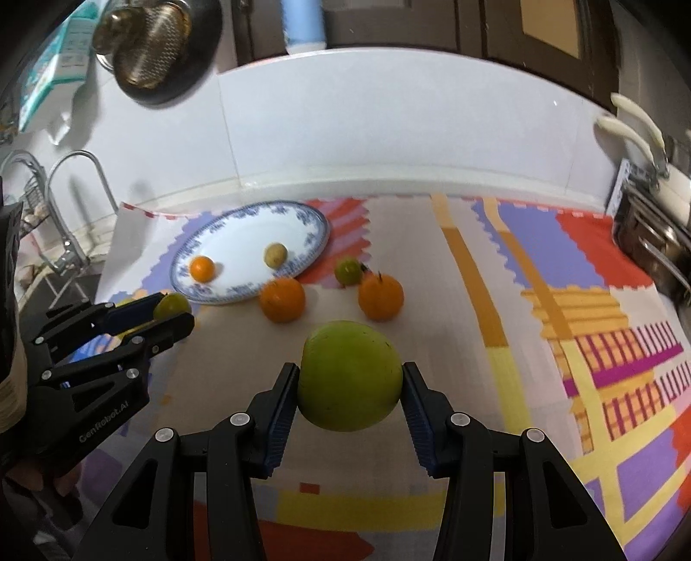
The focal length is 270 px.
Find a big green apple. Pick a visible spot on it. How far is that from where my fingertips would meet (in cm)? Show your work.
Where the fingertips would meet: pixel (351, 370), depth ≈ 12.9 cm
Big green apple: pixel (350, 375), depth ≈ 9.1 cm
Forward = object depth - fingertip depth = 9.1 - 12.9 = -3.8 cm
Right of the fingertips ≈ -0.1 cm
Down from the fingertips ≈ -0.9 cm
Total distance = √(forward² + right² + down²) = √((-3.8)² + (-0.1)² + (-0.9)²) = 3.9 cm
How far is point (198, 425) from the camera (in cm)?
16.4
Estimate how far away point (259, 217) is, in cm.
37.3
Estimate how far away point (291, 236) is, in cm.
32.7
